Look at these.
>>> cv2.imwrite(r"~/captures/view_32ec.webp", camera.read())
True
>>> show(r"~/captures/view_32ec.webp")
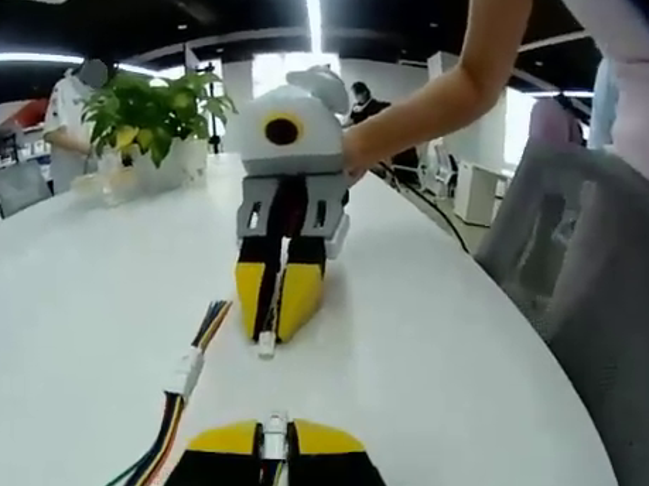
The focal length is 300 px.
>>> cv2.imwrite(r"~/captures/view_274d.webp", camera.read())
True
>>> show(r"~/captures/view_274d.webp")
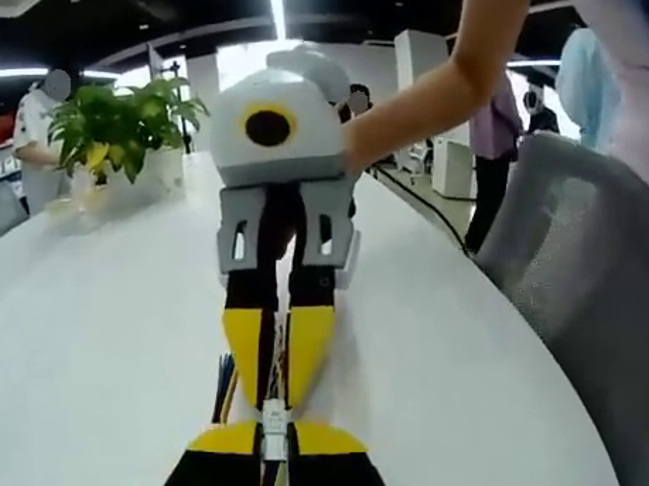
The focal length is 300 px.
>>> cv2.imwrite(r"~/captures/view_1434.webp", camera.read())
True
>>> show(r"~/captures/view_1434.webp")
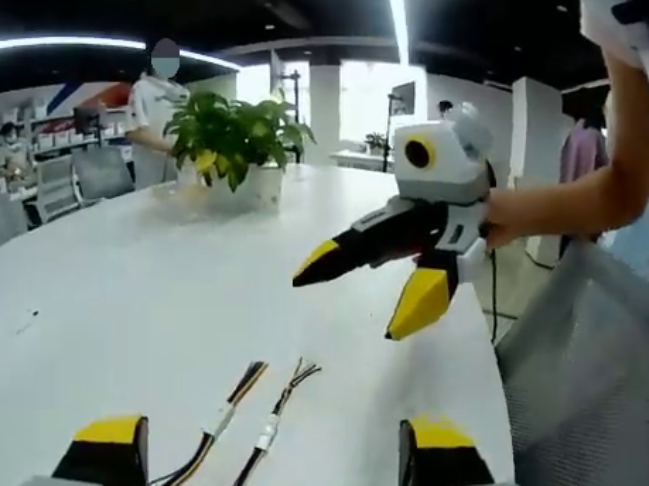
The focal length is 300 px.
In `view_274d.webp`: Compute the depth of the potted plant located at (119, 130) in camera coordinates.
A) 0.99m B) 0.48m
B)
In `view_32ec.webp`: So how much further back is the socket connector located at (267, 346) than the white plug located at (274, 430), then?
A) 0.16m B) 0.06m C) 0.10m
B)
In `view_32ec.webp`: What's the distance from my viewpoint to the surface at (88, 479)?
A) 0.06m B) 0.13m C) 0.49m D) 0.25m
A)
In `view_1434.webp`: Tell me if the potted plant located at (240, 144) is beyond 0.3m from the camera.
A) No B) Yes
B)
